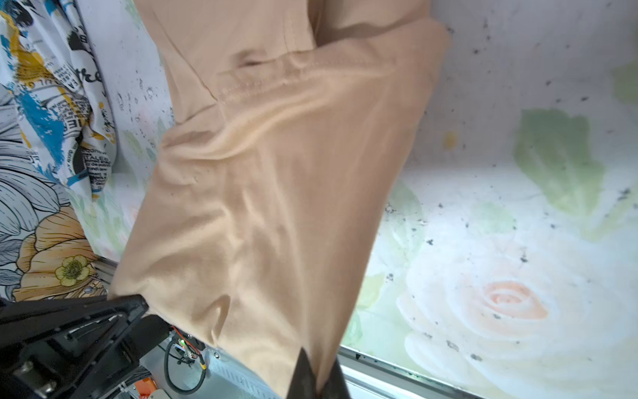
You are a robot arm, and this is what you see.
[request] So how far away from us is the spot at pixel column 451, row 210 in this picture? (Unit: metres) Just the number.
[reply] 0.151
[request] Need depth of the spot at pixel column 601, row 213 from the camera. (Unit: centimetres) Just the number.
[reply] 11.8
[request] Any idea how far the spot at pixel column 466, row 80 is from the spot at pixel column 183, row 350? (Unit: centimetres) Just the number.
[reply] 54.9
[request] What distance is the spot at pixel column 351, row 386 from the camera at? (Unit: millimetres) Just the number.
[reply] 248
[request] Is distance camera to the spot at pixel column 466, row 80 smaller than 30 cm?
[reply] yes
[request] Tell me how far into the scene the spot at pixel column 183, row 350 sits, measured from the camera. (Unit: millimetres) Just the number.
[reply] 449
